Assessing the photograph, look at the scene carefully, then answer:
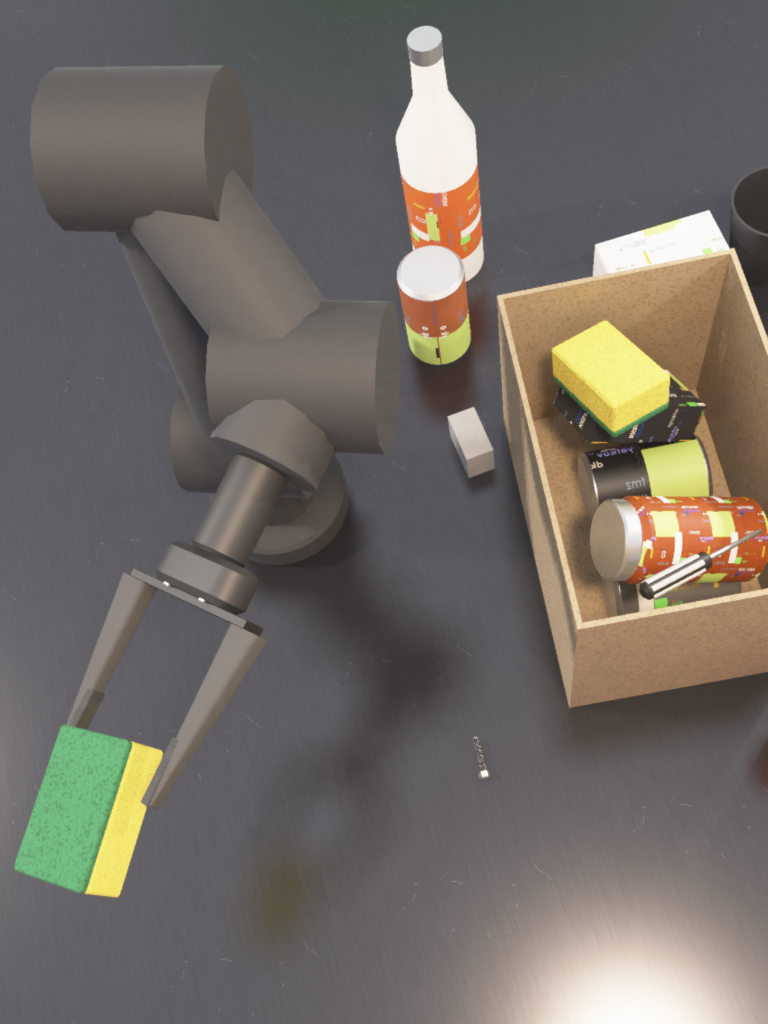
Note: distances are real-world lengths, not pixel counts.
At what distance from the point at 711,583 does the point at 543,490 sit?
208mm

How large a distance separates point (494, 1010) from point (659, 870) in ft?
0.58

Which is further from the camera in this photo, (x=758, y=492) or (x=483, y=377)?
(x=483, y=377)

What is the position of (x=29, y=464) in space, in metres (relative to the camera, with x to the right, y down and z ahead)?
(-0.380, -0.051, 1.164)

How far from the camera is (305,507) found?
1.06 m

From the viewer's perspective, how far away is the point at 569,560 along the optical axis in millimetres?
1037

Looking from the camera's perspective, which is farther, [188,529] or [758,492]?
[188,529]

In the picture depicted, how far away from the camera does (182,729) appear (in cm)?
68.0

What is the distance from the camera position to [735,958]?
2.883 ft

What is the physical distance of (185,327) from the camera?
2.617ft

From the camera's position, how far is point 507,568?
1.04 meters

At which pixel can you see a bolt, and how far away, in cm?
[481,760], 96.4 cm

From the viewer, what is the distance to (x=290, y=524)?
105.5 cm

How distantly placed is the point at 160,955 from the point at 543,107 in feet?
3.29

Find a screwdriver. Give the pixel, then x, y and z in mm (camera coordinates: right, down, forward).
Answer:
[685, 570], at (233, 45, 839)

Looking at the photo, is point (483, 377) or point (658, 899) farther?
point (483, 377)

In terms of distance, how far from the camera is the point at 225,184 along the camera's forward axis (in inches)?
27.38

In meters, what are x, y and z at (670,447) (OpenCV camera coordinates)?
(0.262, -0.059, 0.994)

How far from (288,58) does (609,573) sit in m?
0.85
